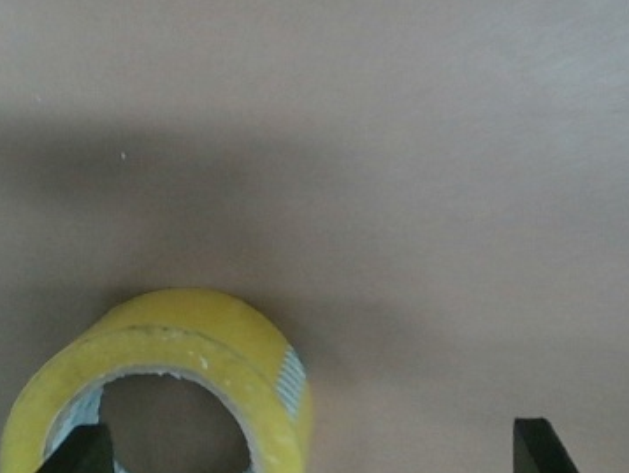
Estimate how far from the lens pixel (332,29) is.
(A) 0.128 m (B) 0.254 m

B

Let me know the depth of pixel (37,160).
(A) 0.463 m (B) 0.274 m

B

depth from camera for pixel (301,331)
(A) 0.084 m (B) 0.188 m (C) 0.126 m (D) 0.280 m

D

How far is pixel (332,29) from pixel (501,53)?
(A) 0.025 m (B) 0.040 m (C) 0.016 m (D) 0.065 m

D

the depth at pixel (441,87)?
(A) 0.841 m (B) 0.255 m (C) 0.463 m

B

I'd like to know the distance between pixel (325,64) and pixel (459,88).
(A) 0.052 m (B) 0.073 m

A

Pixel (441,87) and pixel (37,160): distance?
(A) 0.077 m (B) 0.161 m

B

